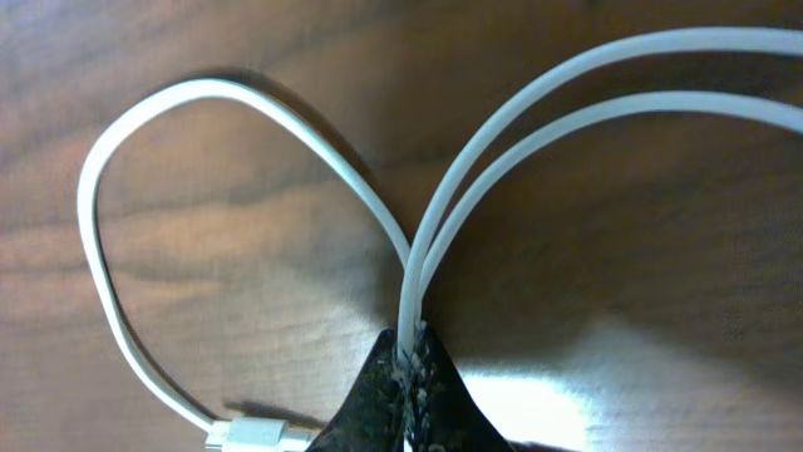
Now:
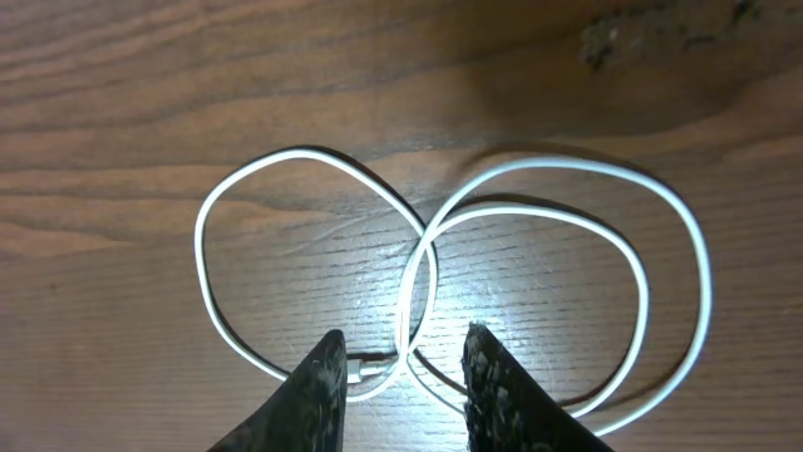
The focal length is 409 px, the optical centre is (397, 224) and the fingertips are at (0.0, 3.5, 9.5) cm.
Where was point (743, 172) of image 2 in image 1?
out of view
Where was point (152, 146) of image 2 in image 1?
[1, 207]
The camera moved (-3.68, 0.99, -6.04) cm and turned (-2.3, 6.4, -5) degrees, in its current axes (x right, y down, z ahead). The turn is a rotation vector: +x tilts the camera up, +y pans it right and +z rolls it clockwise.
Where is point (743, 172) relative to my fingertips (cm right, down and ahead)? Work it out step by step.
Same point in image 1: out of view, so can't triangulate
Depth by eye ≈ 13.1 cm
Right of the camera = (x - centre x) · depth / focal length = (743 - 397) · 13.1 / 409 = 11.1 cm
Down from the camera = (y - centre y) · depth / focal length = (172 - 224) · 13.1 / 409 = -1.7 cm
From the fingertips = (right, down, depth) - fingertips = (11.1, -1.7, 13.1) - (0.0, 3.5, 9.5) = (11.1, -5.2, 3.6) cm
Would closing now pinch that exact spot? no
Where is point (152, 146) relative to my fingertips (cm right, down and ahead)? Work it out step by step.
Same point in image 1: (1, 207)
Lens distortion: small
Without the rotation = (1, 207) rotated by (2.3, -6.4, 5) degrees = (-97, 146)
Disparity in x = -97 - 152 = -249 px
Pixels from centre = -97 - 397 = -494 px
Depth = (focal length · move right - pixels from centre · move ahead) / disparity = (409 · (-3.68) - (-494) · (-6.04)) / (-249) = (-1505.12 - 2983.76) / (-249) = -4488.88 / (-249) = 18.0 cm
Right of the camera = (x - centre x) · depth / focal length = (152 - 397) · 18.0 / 409 = -10.8 cm
Down from the camera = (y - centre y) · depth / focal length = (146 - 224) · 18.0 / 409 = -3.4 cm
From the fingertips = (right, down, depth) - fingertips = (-10.8, -3.4, 18.0) - (0.0, 3.5, 9.5) = (-10.8, -6.9, 8.5) cm
Would closing now pinch that exact spot? no
